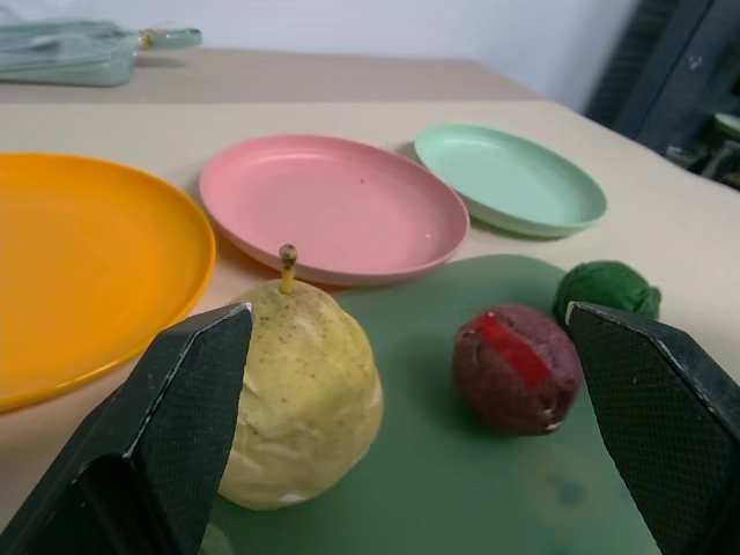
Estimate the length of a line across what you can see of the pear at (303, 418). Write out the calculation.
Real span ≈ 7.0 cm
Edge pixels: (297, 503), (313, 286)
Span in pixels = √((313 - 297)² + (503 - 286)²) = 218 px
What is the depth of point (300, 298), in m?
0.139
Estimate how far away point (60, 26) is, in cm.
48.5
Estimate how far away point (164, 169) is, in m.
0.344
